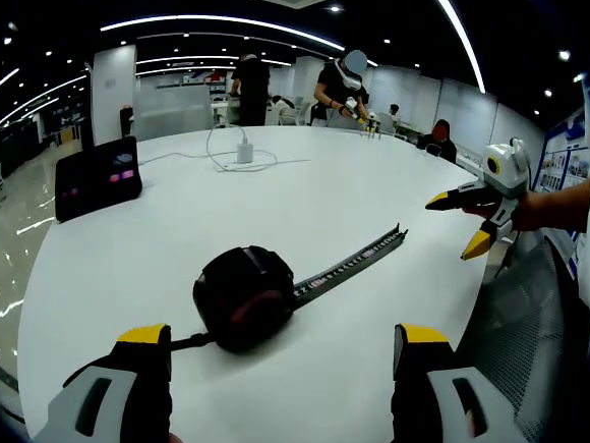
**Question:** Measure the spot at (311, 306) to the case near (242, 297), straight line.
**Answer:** 113 millimeters

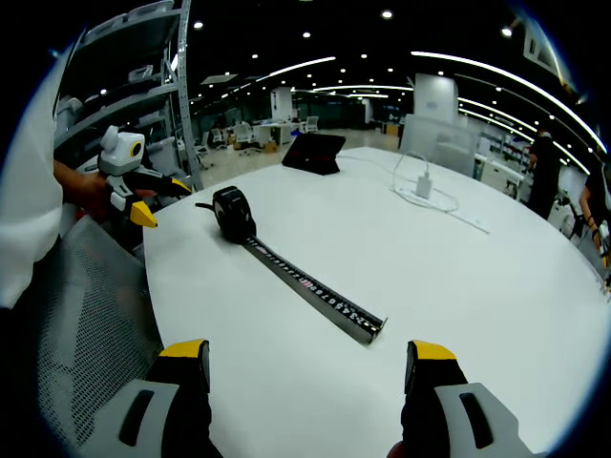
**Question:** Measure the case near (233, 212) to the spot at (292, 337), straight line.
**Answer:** 206 millimeters

